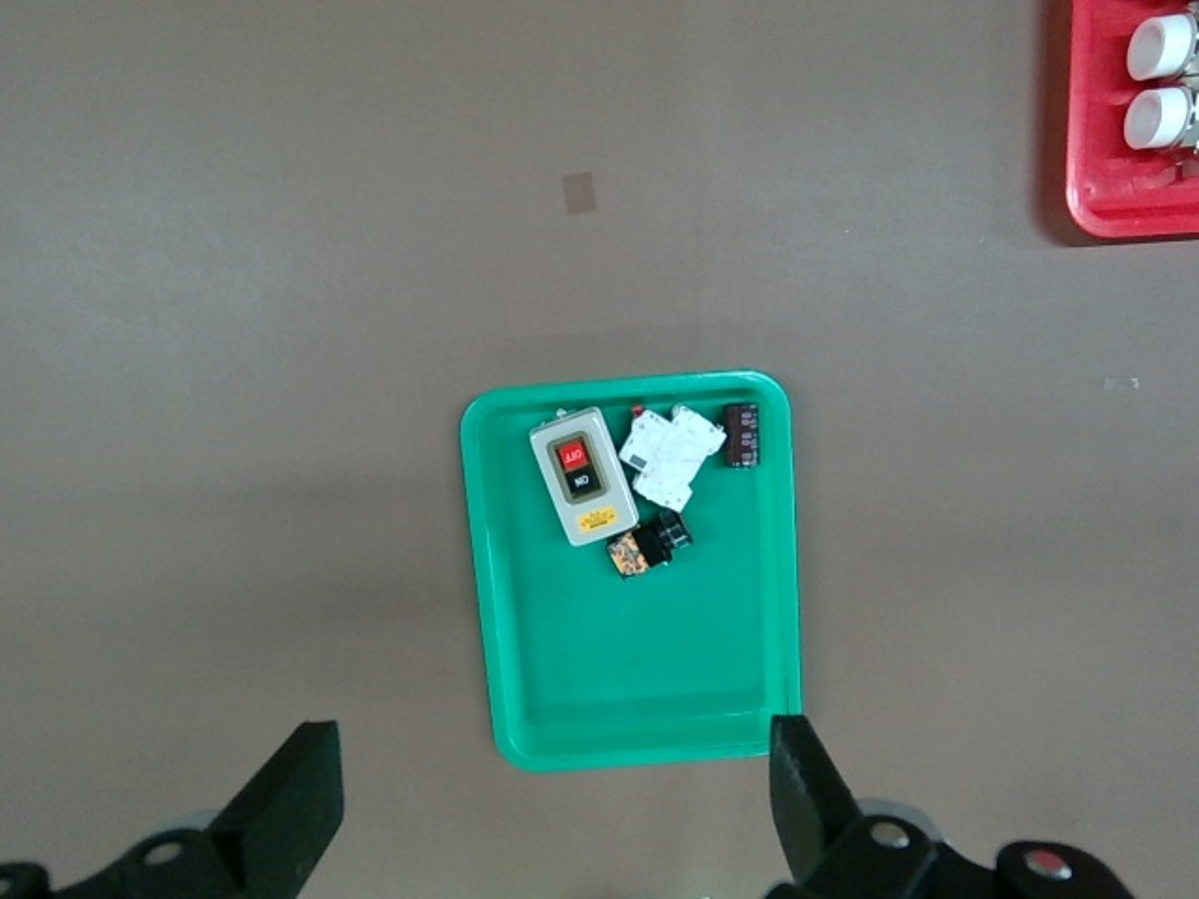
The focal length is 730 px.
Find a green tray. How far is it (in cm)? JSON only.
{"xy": [667, 663], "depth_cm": 63.8}
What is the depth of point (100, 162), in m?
0.570
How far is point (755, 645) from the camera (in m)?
0.635
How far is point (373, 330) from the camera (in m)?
0.593
